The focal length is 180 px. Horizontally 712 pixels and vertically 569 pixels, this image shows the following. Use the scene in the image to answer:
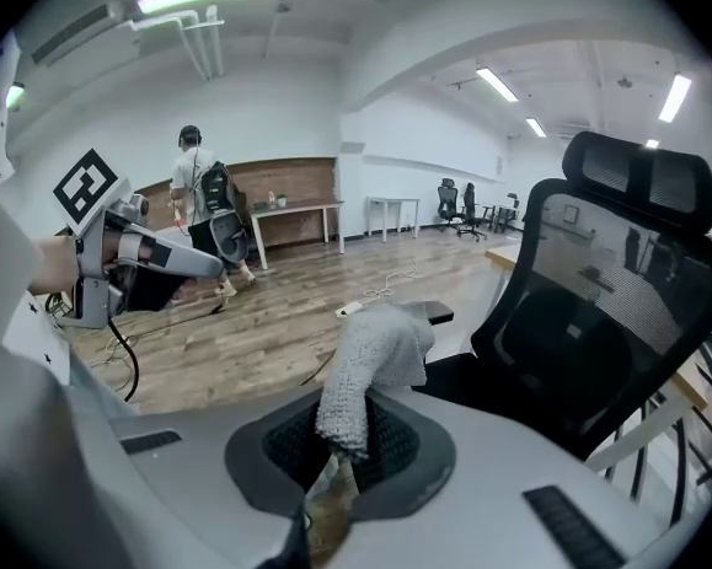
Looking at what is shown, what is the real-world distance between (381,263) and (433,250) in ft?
3.42

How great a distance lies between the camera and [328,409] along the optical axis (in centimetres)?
7.9

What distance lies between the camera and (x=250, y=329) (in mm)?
1279

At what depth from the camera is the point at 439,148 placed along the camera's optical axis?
10.668 ft

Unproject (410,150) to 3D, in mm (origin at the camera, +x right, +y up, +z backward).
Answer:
(1035, 2539, -3046)

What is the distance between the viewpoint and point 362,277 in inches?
79.03

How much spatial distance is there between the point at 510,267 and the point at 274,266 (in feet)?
7.93

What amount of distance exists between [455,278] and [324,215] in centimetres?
220.5

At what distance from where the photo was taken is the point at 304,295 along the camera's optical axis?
1694 millimetres

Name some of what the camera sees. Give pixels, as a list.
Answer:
- person (199,194)

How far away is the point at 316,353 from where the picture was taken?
110.2 centimetres

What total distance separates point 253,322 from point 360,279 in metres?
1.12

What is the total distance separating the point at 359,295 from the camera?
5.518ft

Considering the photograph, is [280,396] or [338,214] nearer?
[280,396]

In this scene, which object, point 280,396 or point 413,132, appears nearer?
point 280,396

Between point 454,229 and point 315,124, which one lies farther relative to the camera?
point 454,229

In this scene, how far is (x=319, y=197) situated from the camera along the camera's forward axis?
286.3 centimetres

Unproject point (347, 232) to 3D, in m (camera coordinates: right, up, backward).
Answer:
(-0.146, 0.900, -3.171)
